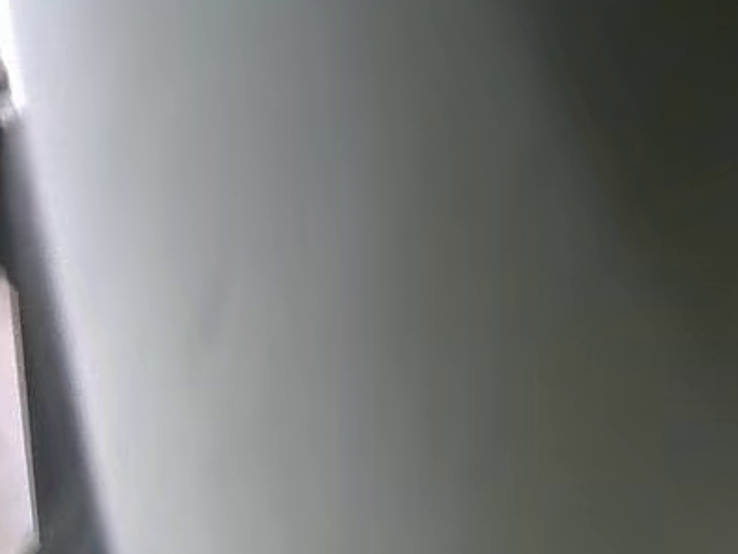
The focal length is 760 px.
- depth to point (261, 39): 0.075 meters
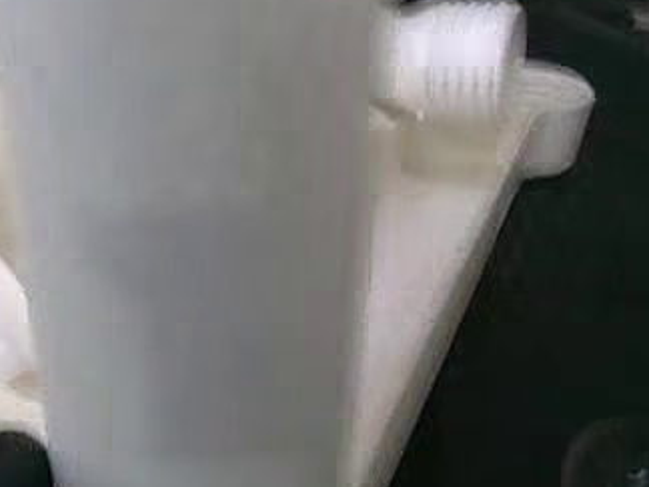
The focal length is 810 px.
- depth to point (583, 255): 0.376 meters
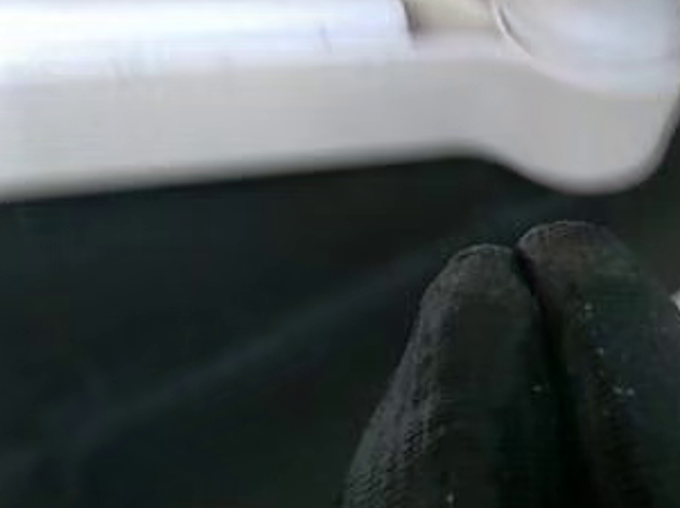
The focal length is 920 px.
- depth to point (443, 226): 0.265 meters
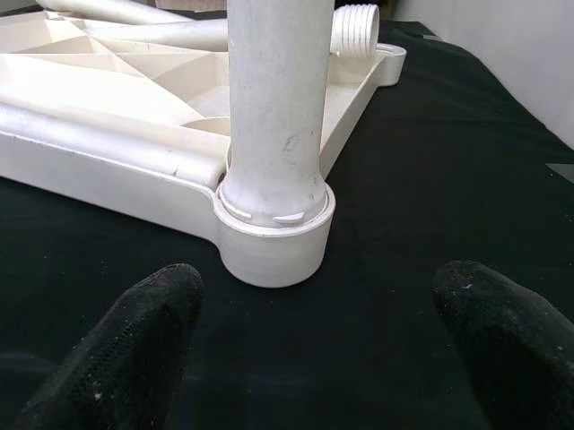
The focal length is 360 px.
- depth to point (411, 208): 0.262 meters
